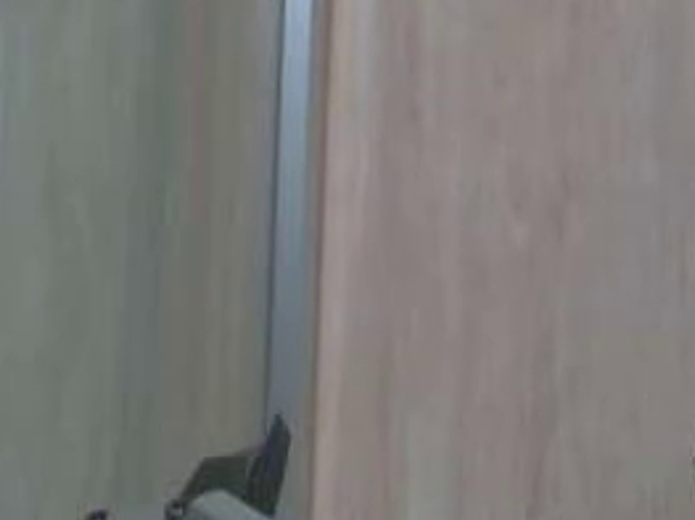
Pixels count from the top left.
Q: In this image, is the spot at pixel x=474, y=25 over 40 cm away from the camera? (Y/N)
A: Y
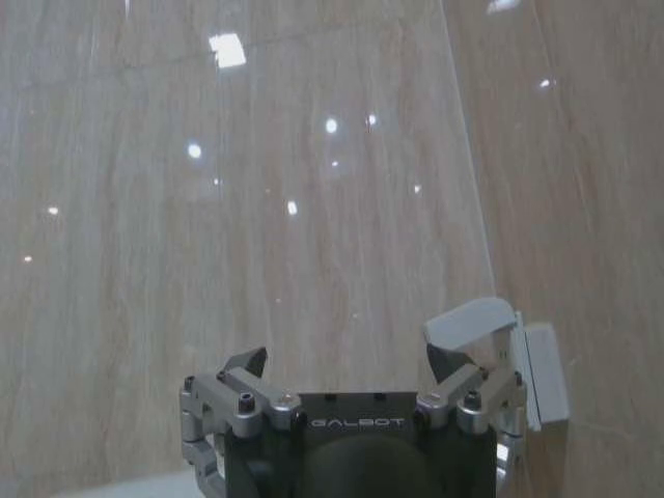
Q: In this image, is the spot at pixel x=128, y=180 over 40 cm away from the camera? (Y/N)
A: Y
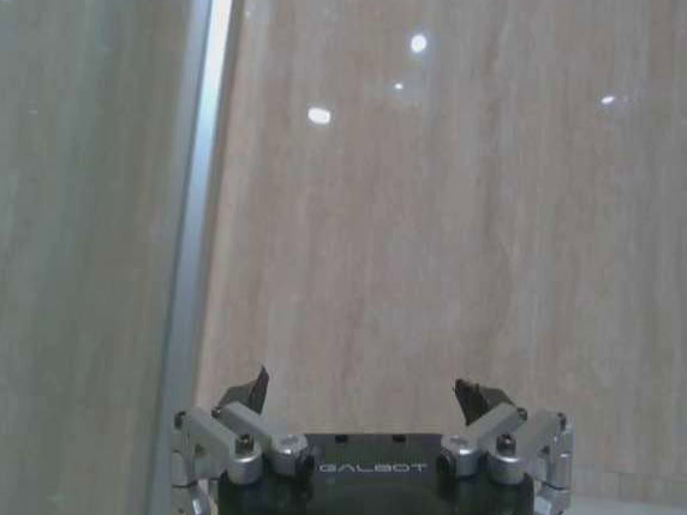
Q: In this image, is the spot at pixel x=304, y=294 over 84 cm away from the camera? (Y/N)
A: N
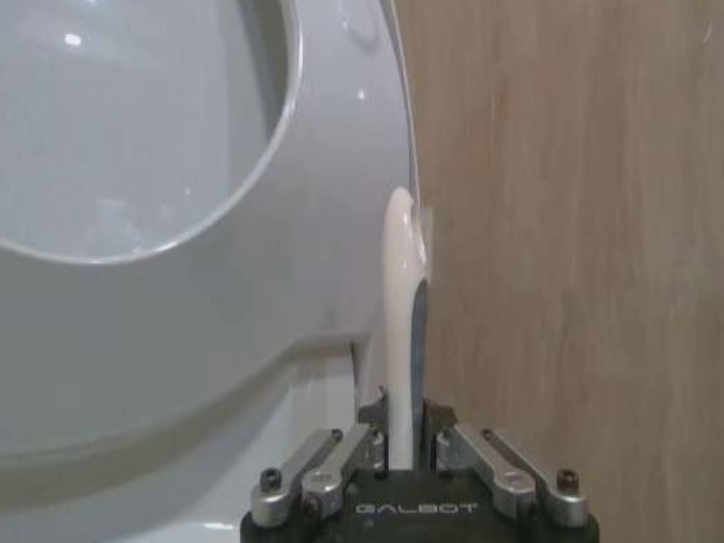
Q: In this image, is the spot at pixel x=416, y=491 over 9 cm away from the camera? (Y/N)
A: Y
